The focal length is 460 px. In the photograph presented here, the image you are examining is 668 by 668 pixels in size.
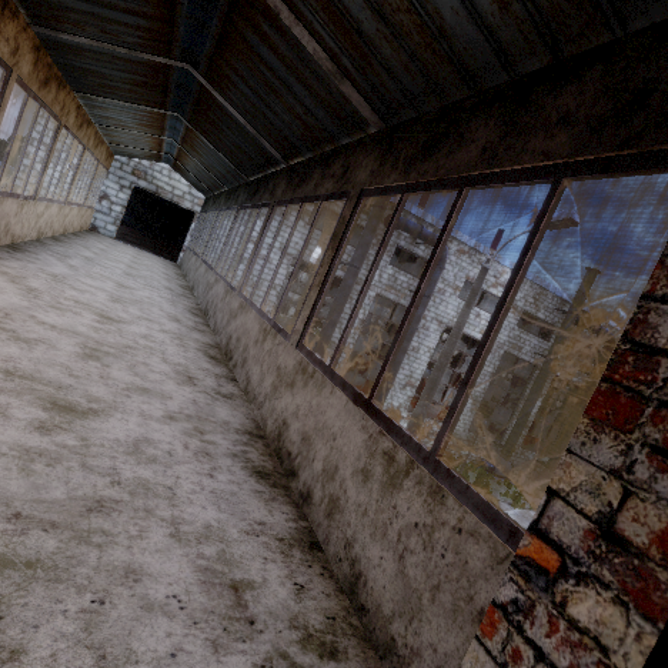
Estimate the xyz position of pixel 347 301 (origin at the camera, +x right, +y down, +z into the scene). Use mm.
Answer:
(651, -1517, 21745)

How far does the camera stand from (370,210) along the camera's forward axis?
21109mm

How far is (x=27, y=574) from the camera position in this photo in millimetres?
1693

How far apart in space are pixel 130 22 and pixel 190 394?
4162mm

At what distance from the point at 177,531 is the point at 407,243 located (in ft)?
69.0

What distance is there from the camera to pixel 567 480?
98cm

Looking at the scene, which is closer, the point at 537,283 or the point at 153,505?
the point at 153,505

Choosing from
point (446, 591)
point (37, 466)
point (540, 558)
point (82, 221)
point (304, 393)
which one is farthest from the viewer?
point (82, 221)

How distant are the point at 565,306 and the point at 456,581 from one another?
93.1ft

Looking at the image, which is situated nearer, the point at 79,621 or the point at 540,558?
the point at 540,558

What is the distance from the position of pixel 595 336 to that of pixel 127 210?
109 feet

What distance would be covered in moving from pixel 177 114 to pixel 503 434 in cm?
2506

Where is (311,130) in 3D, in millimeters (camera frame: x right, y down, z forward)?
(-250, -2311, 5244)

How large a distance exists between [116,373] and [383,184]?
9.23 ft

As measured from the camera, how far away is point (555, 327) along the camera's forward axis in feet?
88.3

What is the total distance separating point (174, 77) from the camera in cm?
688

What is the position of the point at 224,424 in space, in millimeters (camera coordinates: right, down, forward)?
(-939, 782, 3930)

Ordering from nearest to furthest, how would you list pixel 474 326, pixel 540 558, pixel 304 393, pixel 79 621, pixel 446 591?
pixel 540 558, pixel 79 621, pixel 446 591, pixel 304 393, pixel 474 326

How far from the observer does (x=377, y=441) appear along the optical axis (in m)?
2.54

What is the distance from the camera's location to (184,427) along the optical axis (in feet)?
11.6

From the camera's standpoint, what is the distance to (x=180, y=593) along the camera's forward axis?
74.8 inches

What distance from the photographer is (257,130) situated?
260 inches
